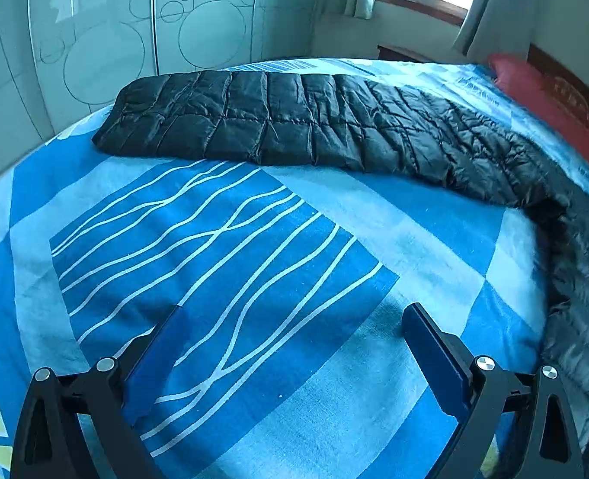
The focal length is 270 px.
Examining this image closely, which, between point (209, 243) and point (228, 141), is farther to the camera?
point (228, 141)

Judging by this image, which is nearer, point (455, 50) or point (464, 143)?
point (464, 143)

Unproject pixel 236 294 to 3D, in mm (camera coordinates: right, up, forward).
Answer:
(-25, -24, 113)

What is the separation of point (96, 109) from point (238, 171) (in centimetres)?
171.0

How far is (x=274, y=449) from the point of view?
76 millimetres

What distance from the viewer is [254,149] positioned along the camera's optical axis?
0.170 metres

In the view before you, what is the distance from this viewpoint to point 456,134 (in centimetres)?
22.7

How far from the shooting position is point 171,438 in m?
0.071

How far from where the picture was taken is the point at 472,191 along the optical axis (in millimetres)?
181

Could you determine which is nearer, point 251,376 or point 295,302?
point 251,376

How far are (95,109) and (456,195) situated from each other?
5.966ft

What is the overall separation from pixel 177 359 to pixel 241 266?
5.2cm

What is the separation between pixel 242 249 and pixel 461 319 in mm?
120

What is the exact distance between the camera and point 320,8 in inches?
63.43

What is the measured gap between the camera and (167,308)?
0.342 ft

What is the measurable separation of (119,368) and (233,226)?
91mm

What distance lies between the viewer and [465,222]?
0.163m

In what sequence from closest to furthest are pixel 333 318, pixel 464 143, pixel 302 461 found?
pixel 302 461 < pixel 333 318 < pixel 464 143

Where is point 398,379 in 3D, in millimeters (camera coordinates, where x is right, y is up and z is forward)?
(44, -59, 96)

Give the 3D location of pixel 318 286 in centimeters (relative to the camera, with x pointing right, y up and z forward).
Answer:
(1.1, -2.1, 12.0)

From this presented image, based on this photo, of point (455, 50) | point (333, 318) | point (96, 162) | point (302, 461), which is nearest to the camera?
point (302, 461)

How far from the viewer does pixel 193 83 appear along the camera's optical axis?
209 millimetres

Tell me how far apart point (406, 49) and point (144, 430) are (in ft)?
6.845
